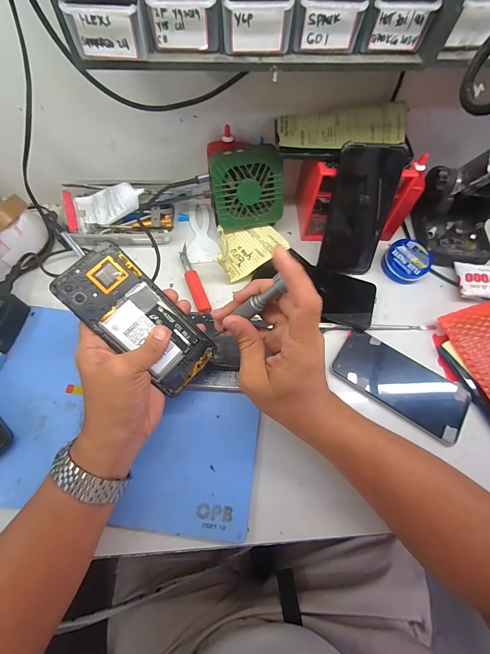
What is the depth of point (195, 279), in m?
0.41
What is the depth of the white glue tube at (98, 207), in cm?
43.0
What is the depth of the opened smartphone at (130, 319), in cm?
29.7
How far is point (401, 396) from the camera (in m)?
0.36
